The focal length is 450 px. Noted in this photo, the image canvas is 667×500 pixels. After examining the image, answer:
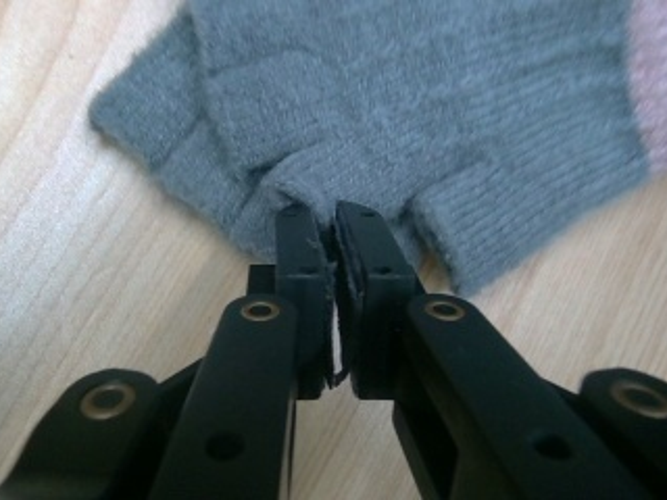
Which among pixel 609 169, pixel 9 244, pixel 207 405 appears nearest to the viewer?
pixel 207 405

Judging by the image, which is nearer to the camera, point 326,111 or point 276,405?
point 276,405

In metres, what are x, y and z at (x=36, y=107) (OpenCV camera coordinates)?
(-0.075, -0.036, 0.108)

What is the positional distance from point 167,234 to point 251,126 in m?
0.04

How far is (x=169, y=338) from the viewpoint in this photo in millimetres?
108

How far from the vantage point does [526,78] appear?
0.12 metres

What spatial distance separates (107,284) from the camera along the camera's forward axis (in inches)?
4.20

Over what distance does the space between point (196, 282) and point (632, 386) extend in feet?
0.29

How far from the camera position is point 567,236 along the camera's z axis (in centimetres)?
13.4

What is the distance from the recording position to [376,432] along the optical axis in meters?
0.12

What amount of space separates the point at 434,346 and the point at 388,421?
2.30 inches

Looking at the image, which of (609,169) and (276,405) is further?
(609,169)

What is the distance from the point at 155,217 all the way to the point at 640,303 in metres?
0.14

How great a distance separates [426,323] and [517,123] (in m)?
0.07

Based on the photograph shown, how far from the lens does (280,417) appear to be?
0.06 meters

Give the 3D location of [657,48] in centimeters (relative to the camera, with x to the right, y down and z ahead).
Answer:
(9.1, -5.7, 13.6)

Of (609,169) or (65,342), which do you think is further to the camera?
(609,169)

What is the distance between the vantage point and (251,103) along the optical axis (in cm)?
10.0

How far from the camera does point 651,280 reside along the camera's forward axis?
5.43 inches

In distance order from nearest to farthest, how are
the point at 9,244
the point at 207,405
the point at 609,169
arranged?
the point at 207,405 → the point at 9,244 → the point at 609,169

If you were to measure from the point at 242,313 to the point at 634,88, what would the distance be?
0.13 metres

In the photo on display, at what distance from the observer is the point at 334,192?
0.335 feet

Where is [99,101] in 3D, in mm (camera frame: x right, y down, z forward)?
(-59, -38, 109)
